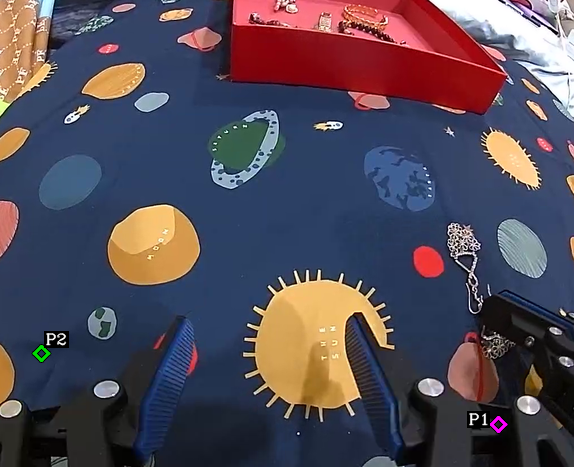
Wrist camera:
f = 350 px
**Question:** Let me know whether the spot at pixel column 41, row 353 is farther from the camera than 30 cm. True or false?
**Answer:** False

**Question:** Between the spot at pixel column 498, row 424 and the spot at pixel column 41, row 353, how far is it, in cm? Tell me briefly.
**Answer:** Just about 17.2 cm.

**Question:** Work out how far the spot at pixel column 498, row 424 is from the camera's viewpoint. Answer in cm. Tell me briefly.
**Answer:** Roughly 6.6 cm.

